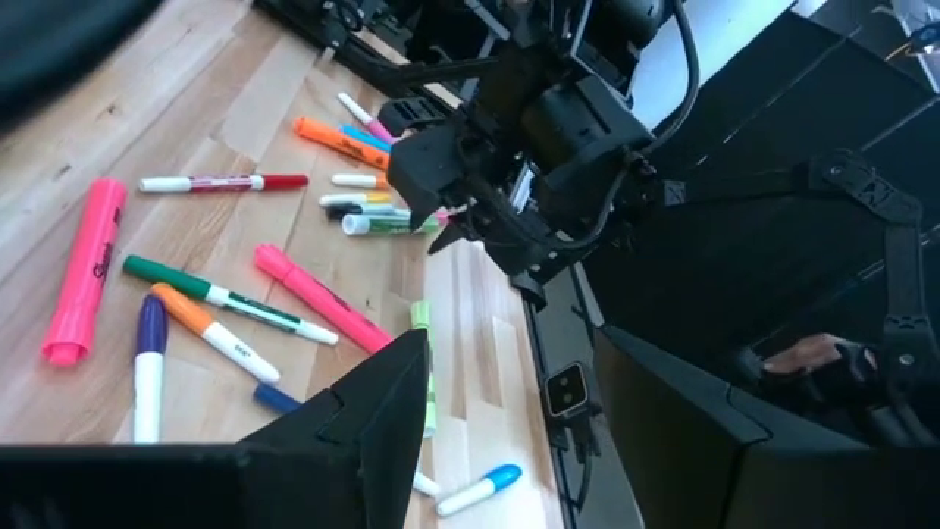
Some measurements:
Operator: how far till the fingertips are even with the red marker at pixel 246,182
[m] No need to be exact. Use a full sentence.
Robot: Depth-wise, along the approach, the red marker at pixel 246,182 lies in front of the fingers by 0.28 m.
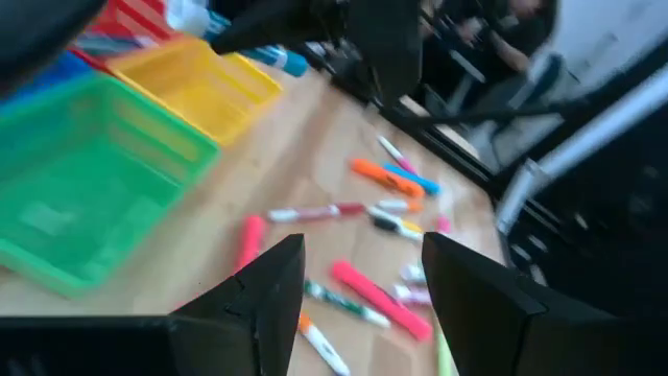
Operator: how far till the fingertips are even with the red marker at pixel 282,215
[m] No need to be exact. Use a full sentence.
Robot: Depth-wise, along the approach, the red marker at pixel 282,215 lies in front of the fingers by 0.22 m.
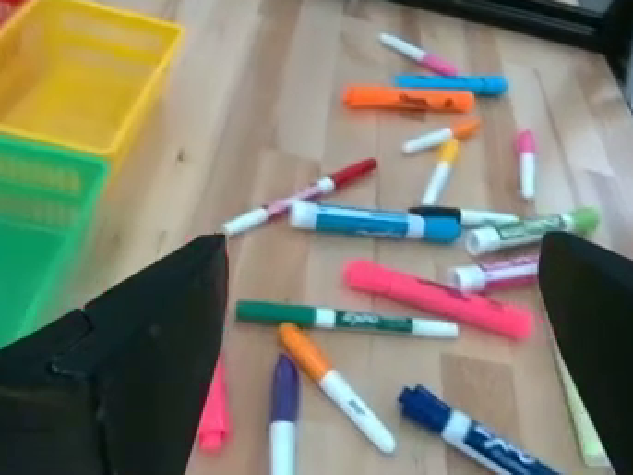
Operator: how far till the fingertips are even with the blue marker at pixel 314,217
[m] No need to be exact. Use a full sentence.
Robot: Depth-wise, along the approach, the blue marker at pixel 314,217 lies in front of the fingers by 0.27 m.
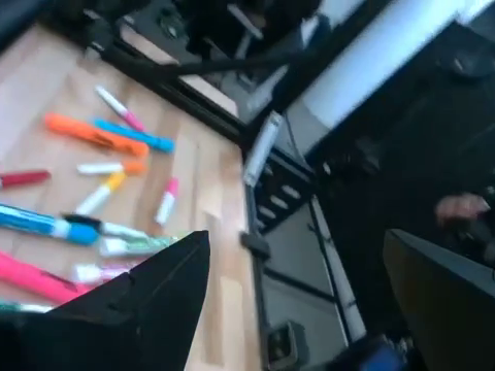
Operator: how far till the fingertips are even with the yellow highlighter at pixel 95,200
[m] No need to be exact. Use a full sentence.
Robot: Depth-wise, along the approach, the yellow highlighter at pixel 95,200 lies in front of the fingers by 0.24 m.
